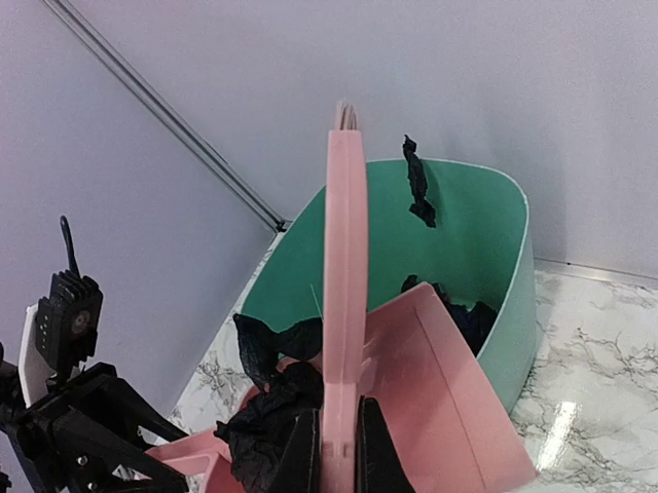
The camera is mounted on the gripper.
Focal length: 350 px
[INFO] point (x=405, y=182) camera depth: 32 centimeters
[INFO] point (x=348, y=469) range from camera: 7 centimeters
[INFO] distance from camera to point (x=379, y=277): 42 centimeters
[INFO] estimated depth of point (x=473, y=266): 36 centimeters
